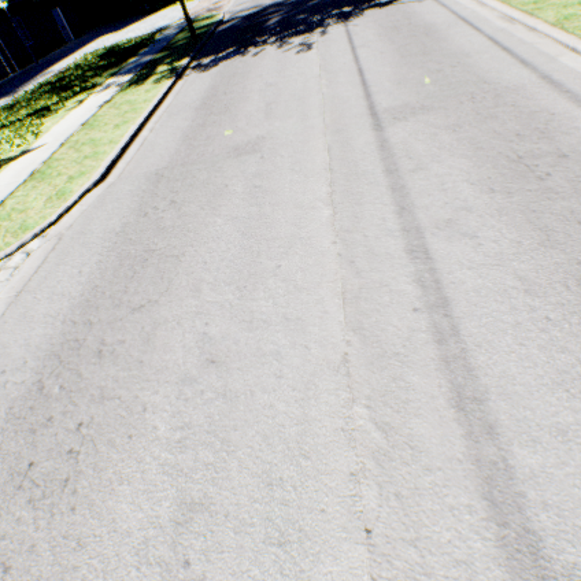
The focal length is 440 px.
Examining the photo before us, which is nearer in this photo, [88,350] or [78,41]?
[88,350]

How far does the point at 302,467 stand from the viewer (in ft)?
10.7

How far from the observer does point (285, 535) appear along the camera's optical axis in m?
2.99

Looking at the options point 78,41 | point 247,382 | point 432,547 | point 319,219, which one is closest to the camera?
point 432,547

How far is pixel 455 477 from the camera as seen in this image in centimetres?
296

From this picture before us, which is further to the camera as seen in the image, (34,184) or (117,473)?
(34,184)

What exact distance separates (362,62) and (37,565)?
33.1ft

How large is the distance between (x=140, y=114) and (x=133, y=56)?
9212mm

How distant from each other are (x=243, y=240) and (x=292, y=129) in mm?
3249

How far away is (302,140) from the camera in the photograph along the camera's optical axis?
7.23 metres

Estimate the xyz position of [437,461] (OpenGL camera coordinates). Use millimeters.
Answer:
(963, -1092, -3058)

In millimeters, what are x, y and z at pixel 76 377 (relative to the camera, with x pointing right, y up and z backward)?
(-2131, -833, -4464)

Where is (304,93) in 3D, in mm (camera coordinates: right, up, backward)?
(307, 4230, -8923)

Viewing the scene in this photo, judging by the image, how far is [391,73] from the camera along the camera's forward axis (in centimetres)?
853

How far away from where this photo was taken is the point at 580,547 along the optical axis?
2.57 meters

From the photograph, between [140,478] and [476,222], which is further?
[476,222]

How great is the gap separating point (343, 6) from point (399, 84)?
9.35 m

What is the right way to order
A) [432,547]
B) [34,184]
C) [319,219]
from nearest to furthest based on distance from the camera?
[432,547] < [319,219] < [34,184]

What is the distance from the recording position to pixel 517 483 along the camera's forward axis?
285 centimetres

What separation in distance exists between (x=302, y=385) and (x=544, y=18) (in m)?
9.30

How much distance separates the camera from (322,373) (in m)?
3.77

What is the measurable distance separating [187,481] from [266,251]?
2.62 meters

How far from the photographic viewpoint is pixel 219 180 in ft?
22.6
